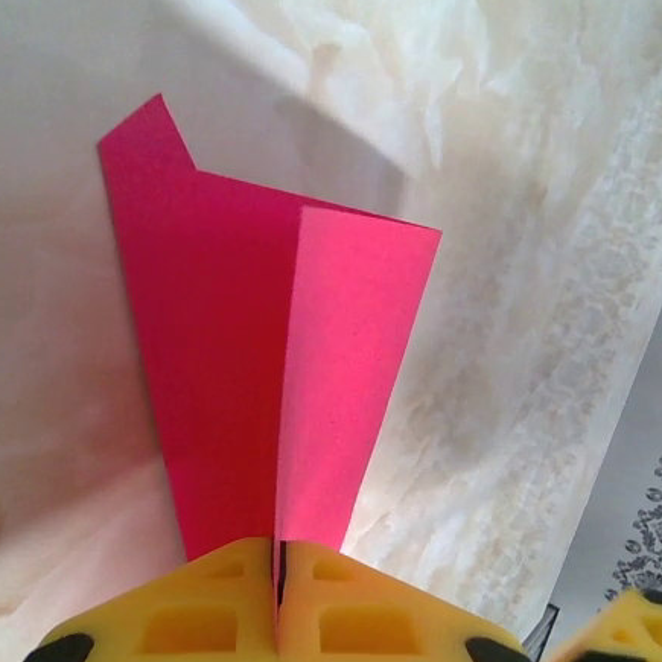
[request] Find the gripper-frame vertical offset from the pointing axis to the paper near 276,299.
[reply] up: 1.3 in
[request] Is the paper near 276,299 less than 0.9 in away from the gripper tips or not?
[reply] no
